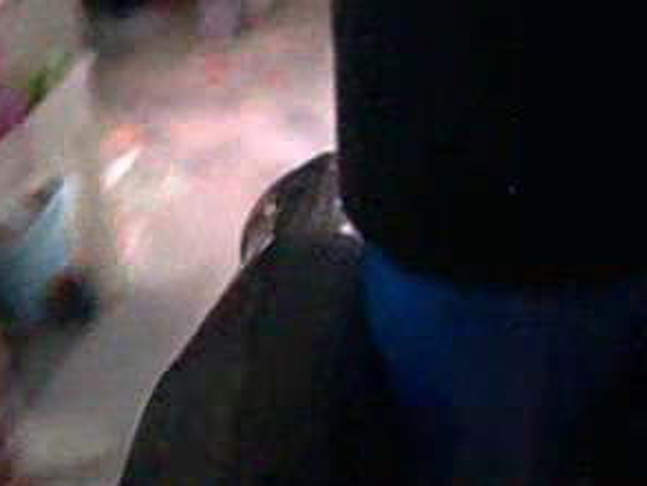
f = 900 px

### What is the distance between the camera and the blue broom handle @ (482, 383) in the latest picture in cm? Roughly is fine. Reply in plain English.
I'd say 7 centimetres.

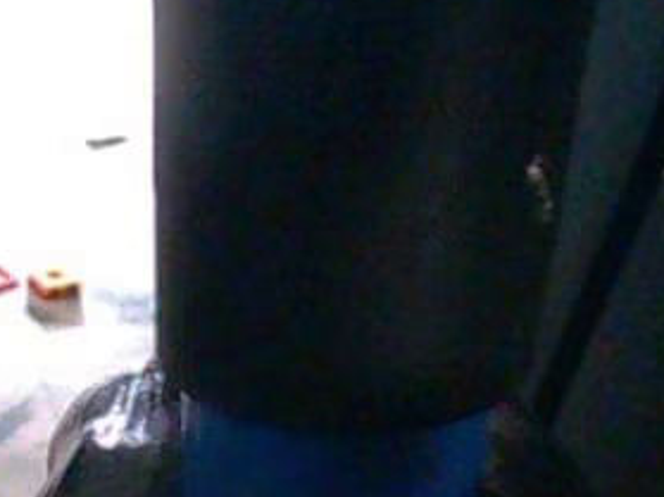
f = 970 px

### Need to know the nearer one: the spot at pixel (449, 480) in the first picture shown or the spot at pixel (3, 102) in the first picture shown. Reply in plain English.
The spot at pixel (449, 480) in the first picture shown is closest.

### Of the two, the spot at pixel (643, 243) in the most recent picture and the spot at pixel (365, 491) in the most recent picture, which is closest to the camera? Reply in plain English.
The spot at pixel (365, 491) in the most recent picture is nearer the lens.

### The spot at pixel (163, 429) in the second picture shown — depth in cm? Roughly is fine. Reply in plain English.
About 7 centimetres.

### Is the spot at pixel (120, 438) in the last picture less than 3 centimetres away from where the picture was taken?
nope

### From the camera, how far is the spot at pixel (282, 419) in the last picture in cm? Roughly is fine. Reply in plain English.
The camera is 6 centimetres from the spot at pixel (282, 419) in the last picture.

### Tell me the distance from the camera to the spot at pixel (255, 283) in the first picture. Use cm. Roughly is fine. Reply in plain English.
Somewhere near 7 centimetres.

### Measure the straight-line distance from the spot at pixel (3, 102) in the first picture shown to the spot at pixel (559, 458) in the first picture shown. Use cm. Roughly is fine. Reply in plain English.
~116 centimetres

